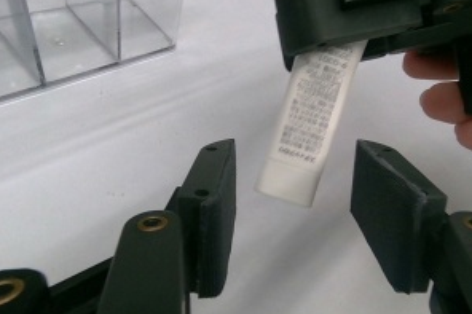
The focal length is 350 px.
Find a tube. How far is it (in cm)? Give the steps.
Location: (310, 121)
Opposite edges: (283, 110), (335, 127)
Apparent span = √((335 − 283)² + (127 − 110)²) = 55 px
Real span ≈ 1.7 cm
Depth = focal length × real span / apparent span = 350 × 1.7 / 55 = 10.8 cm
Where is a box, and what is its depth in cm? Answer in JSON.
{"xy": [53, 39], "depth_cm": 15.8}
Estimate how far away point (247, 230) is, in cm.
16.6
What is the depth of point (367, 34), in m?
0.095
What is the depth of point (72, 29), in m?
0.161
